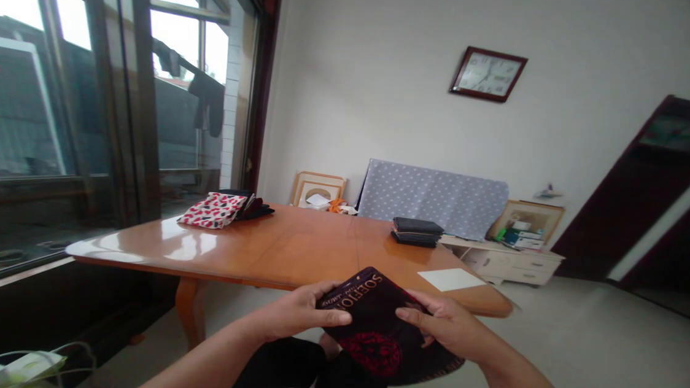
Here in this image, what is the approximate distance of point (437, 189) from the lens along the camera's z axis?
1771 mm

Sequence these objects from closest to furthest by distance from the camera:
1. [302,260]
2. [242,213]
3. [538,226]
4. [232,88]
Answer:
1. [302,260]
2. [242,213]
3. [232,88]
4. [538,226]

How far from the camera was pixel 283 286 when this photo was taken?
46.2cm

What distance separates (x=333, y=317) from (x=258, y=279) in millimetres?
316

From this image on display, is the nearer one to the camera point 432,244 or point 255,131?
point 432,244

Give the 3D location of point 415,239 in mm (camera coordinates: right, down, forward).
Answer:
(322, 278, 859)

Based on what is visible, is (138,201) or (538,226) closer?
(138,201)

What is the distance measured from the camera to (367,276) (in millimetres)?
270

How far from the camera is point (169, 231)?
216.4 centimetres

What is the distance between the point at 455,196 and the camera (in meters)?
1.77

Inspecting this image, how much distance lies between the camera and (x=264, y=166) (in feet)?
6.30

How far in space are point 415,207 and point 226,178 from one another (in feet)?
5.65

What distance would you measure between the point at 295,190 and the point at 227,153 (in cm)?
69.5

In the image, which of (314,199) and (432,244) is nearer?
(432,244)

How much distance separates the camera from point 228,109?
5.157ft

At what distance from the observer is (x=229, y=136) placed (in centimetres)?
163.6

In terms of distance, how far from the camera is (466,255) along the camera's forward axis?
5.890ft

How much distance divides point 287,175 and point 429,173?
4.346 ft

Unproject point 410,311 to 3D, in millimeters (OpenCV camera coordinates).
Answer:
(94, 223, 258)

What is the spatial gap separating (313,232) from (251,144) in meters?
1.21

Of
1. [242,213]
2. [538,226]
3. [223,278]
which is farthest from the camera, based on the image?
[538,226]

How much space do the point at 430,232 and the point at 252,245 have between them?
2.424 ft

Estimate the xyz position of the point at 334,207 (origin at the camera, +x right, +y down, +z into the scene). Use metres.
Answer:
(-0.089, 0.168, 1.736)
